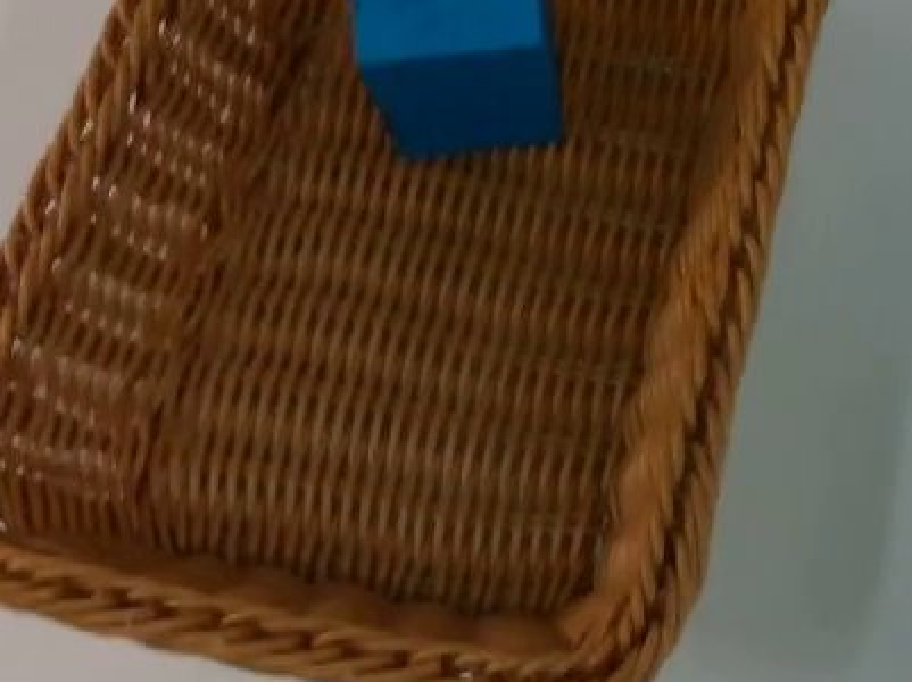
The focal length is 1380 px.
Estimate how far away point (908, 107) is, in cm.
42.9
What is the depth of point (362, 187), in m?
0.41
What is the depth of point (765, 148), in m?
0.35
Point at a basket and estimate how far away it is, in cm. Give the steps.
Position in the image: (308, 403)
Endpoints: (48, 154), (754, 313)
Size in pixels = √((754 - 48)² + (313 - 154)²) = 724 px
Physical size ≈ 18.9 cm
Distance = focal length × physical size / size in pixels = 1380 × 18.9 / 724 = 36.0 cm
